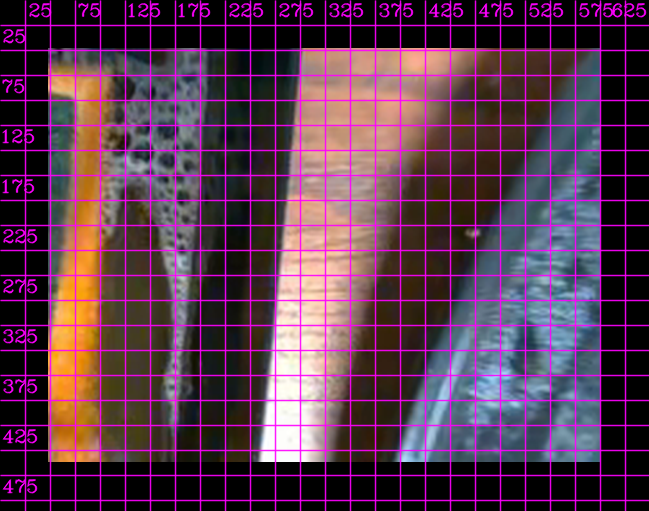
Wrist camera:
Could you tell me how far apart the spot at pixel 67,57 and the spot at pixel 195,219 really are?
The Euclidean distance from the spot at pixel 67,57 to the spot at pixel 195,219 measures 3 cm.
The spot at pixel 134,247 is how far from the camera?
The camera sees the spot at pixel 134,247 at a depth of 14 cm.
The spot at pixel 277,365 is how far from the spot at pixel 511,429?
As the crow flies, the spot at pixel 511,429 to the spot at pixel 277,365 is 5 cm.
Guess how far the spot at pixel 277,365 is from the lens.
The spot at pixel 277,365 appears at a camera distance of 15 cm.
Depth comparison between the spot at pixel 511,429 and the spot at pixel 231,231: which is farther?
Measured from the camera, the farther of the spot at pixel 511,429 and the spot at pixel 231,231 is the spot at pixel 511,429.
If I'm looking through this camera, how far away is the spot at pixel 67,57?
The image puts the spot at pixel 67,57 at a depth of 13 cm.
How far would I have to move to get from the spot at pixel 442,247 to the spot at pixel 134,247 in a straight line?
The distance from the spot at pixel 442,247 to the spot at pixel 134,247 is 6 cm.
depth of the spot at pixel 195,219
Relative to the camera, the spot at pixel 195,219 sits at a depth of 14 cm.
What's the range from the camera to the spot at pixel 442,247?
The spot at pixel 442,247 appears at a camera distance of 16 cm.
